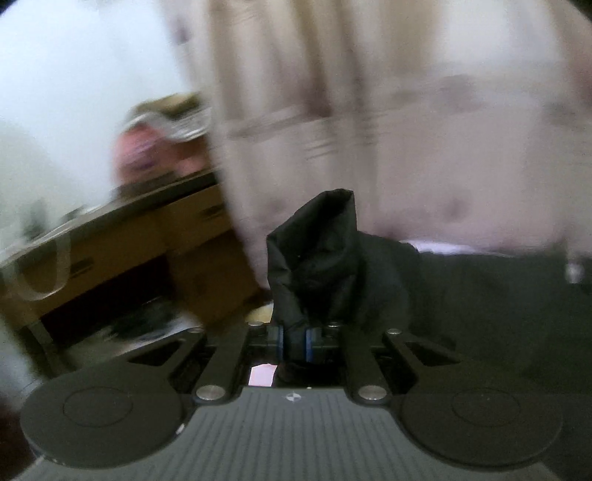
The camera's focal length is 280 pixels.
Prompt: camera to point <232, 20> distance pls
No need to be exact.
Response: Point <232, 20> sits about 61cm away.

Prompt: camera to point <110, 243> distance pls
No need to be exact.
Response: Point <110, 243> sits about 63cm away.

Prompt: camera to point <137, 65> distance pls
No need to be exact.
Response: Point <137, 65> sits about 88cm away.

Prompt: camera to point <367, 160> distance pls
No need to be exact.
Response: Point <367, 160> sits about 52cm away.

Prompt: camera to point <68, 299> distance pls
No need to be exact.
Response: Point <68, 299> sits about 55cm away.

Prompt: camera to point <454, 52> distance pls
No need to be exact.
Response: Point <454, 52> sits about 34cm away.

